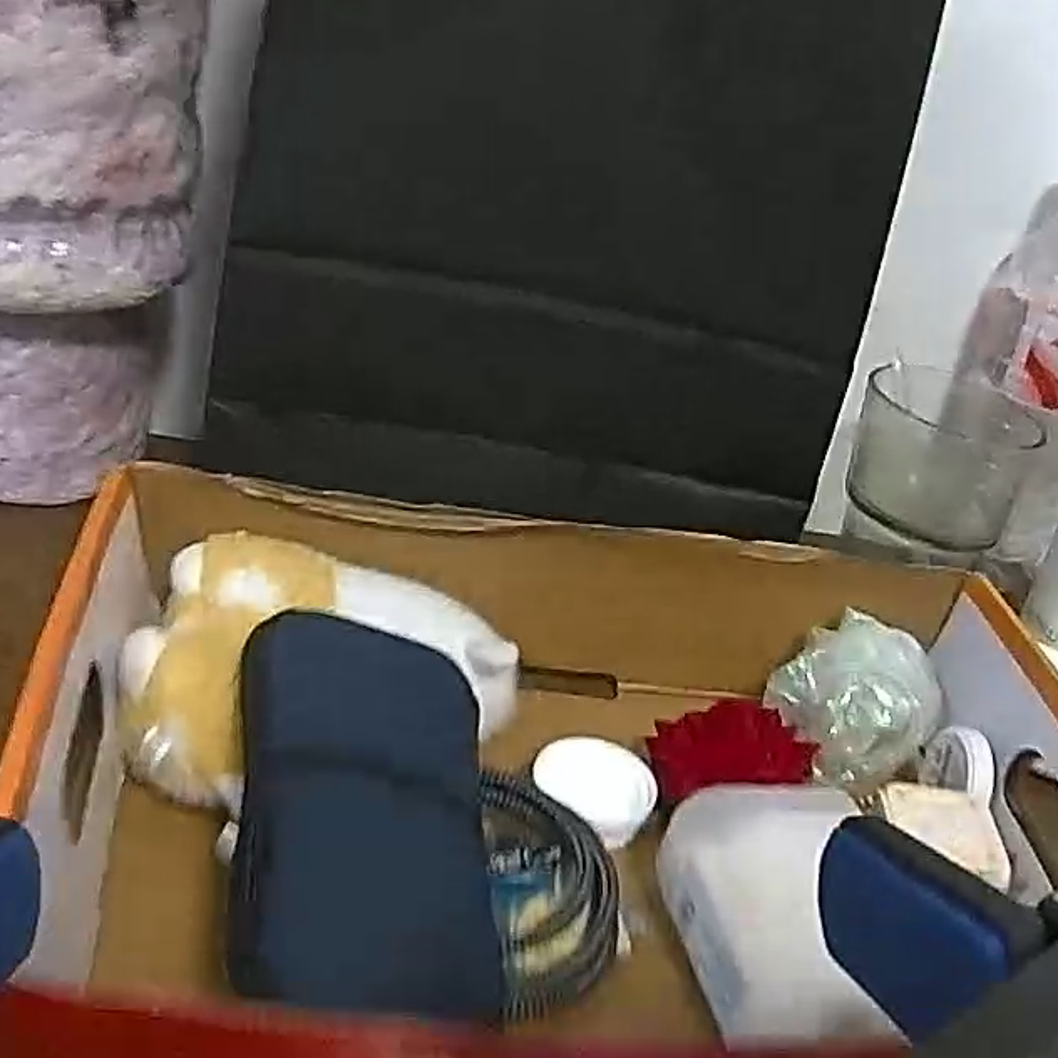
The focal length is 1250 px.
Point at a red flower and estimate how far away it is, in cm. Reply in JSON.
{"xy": [730, 742], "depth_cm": 40.4}
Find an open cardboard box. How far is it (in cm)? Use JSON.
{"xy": [94, 625], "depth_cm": 36.3}
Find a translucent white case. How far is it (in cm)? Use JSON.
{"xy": [755, 909], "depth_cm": 32.6}
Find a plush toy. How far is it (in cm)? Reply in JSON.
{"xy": [278, 600], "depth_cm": 39.0}
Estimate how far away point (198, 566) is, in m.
0.40
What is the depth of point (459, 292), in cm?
48.0
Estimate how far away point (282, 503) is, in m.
0.43
